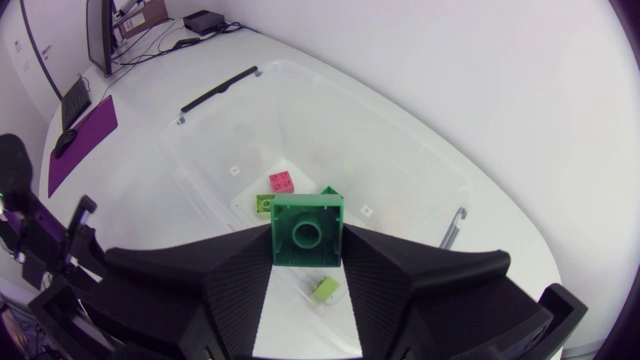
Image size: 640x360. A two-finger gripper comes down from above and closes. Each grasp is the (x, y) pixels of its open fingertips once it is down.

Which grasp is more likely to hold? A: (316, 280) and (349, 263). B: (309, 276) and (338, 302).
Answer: B

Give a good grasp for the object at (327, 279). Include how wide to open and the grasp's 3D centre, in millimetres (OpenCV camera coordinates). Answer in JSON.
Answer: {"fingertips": [[312, 279], [335, 299]], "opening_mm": 43, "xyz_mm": [17, 163, 275]}

